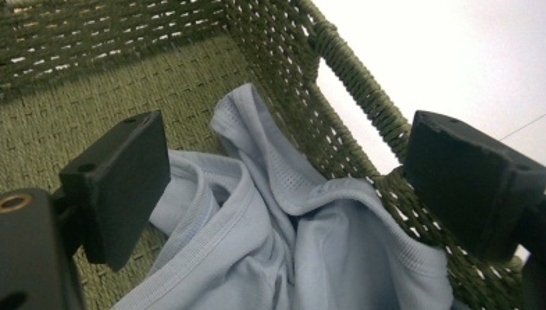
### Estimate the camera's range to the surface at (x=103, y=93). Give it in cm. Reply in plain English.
The camera sees the surface at (x=103, y=93) at a depth of 26.5 cm.

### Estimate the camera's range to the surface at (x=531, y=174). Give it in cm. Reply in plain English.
The camera sees the surface at (x=531, y=174) at a depth of 6.4 cm.

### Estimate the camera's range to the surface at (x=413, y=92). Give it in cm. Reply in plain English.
The camera sees the surface at (x=413, y=92) at a depth of 30.4 cm.

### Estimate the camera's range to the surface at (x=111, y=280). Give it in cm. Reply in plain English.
The camera sees the surface at (x=111, y=280) at a depth of 20.4 cm.

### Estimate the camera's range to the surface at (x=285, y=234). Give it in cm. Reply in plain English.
The camera sees the surface at (x=285, y=234) at a depth of 20.4 cm.

